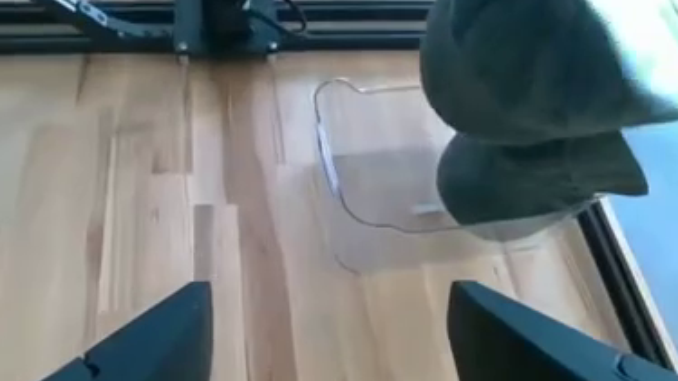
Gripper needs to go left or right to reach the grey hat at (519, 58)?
right
